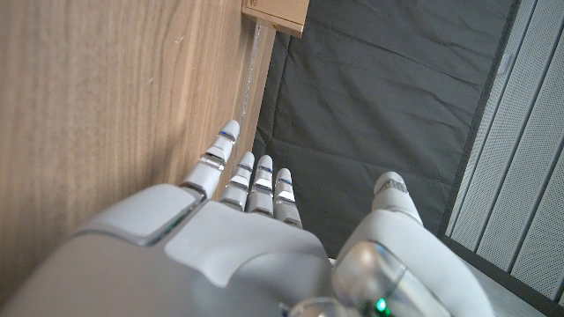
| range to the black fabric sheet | 71 centimeters |
